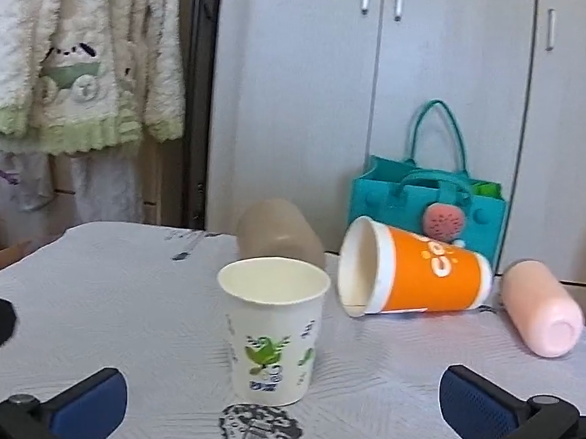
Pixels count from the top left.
<question>If this shot were displayed mirrored, like a selfie preview, is the white leaf-printed paper cup near [266, 332] on the left or right of the orange paper cup near [390, 270]?</question>
<answer>right</answer>
<question>Seen from the reverse side of a transparent slide of this photo, which side of the white leaf-printed paper cup near [266, 332] is the orange paper cup near [390, 270] on: right or left?</question>
<answer>left</answer>
<question>Where should a robot be, left or right of the teal bag near [393, 193], to push it away from the side edge of the picture it's nearest?</question>
<answer>right</answer>
<question>Would turning the camera to the right make the teal bag near [393, 193] drift toward the edge of the frame?</question>
<answer>no</answer>
